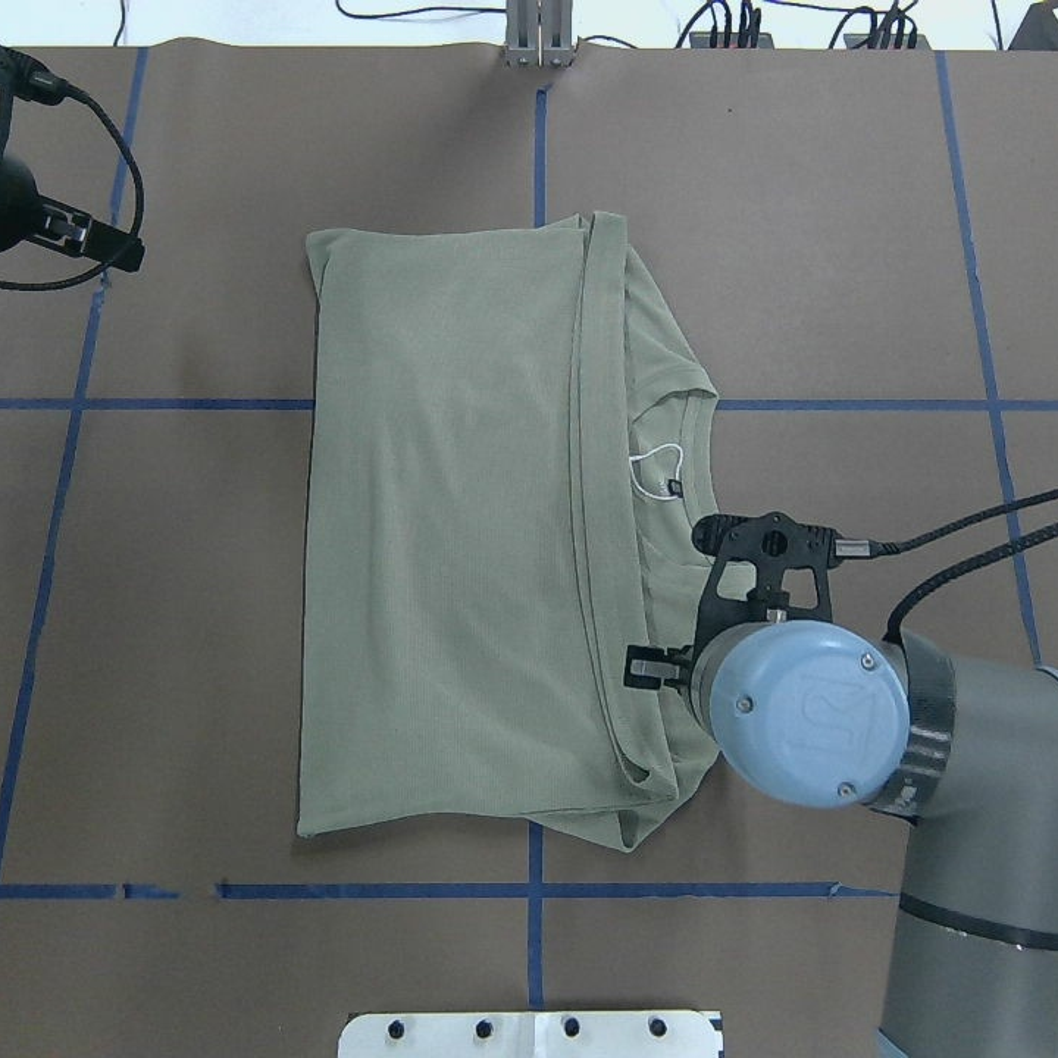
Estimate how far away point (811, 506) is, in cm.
86.4
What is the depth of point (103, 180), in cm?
97.8
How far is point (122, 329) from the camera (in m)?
0.924
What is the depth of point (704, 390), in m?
0.899
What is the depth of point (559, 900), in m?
0.755
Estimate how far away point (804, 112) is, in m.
1.018
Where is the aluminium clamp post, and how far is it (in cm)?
(538, 31), 99.0 cm
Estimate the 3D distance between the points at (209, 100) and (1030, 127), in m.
0.810
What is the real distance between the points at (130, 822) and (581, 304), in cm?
56.4
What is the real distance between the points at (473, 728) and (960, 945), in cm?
41.5
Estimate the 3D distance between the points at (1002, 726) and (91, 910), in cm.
64.6
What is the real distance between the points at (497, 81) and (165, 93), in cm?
32.7
